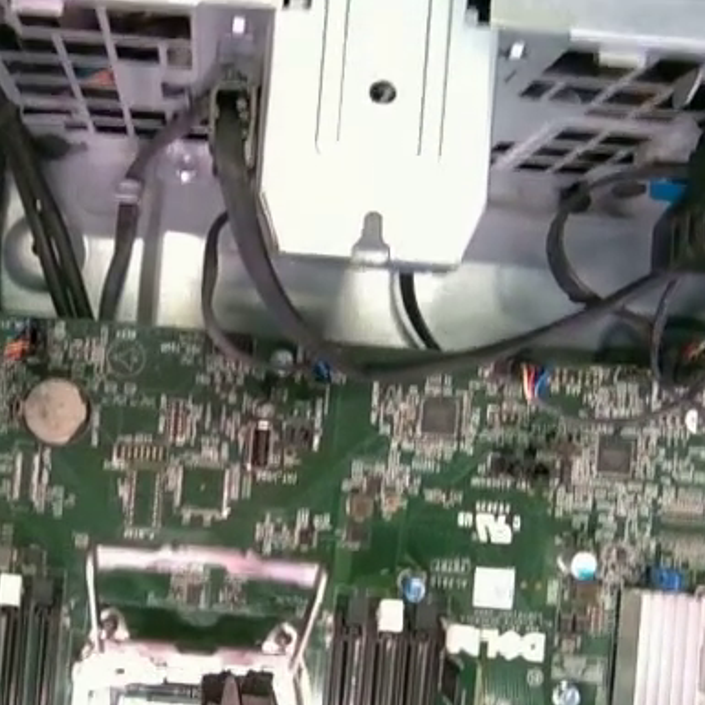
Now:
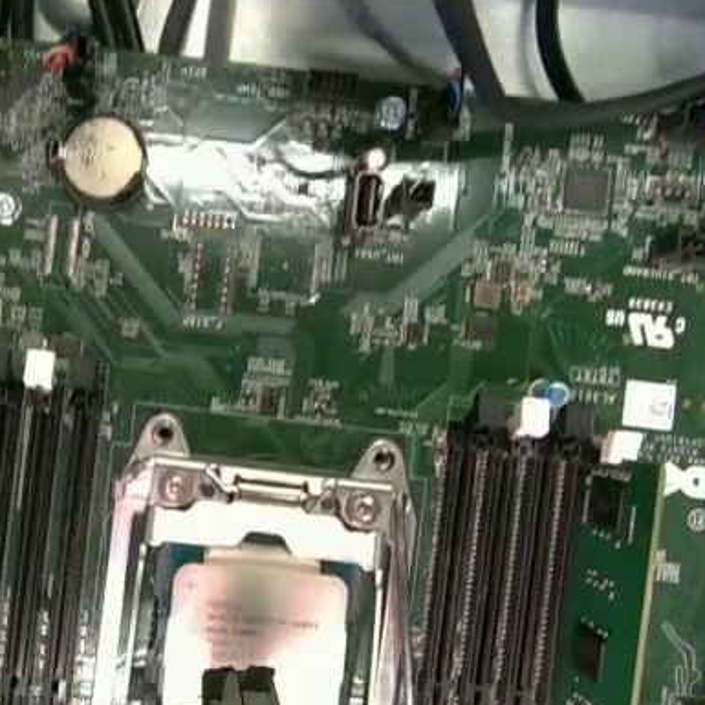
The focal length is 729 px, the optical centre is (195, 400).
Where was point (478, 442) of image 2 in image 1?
[351, 633]
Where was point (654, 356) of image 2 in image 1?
[496, 549]
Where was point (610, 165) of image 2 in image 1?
[458, 398]
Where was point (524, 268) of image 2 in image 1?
[392, 482]
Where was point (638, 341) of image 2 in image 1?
[483, 538]
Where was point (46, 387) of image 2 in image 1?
[15, 603]
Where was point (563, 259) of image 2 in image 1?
[422, 474]
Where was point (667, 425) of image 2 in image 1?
[508, 604]
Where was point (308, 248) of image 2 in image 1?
[220, 472]
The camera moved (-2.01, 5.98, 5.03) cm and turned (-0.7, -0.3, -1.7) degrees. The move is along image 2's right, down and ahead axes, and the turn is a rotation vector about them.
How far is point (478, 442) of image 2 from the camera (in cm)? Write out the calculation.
Match in image 1: (351, 633)
Lens distortion: small
Without the rotation = (351, 633) rotated by (0.7, 0.3, 1.7) degrees = (348, 628)
Shift in y = 628 - 442 = 186 px
Pixels from centre = 628 - 400 = 228 px
Depth = (focal length * move down - pixels from centre * move ahead) / shift = (729 * 5.98 - 228 * 5.03) / 186 = (4359.42 - 1146.84) / 186 = 3212.58 / 186 = 17.3 cm
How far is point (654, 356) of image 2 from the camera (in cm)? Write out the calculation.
Match in image 1: (496, 549)
Lens distortion: small
Without the rotation = (496, 549) rotated by (0.7, 0.3, 1.7) degrees = (495, 549)
Shift in y = 549 - 356 = 193 px
Pixels from centre = 549 - 400 = 149 px
Depth = (focal length * move down - pixels from centre * move ahead) / shift = (729 * 5.98 - 149 * 5.03) / 193 = (4359.42 - 749.47) / 193 = 3609.95 / 193 = 18.7 cm
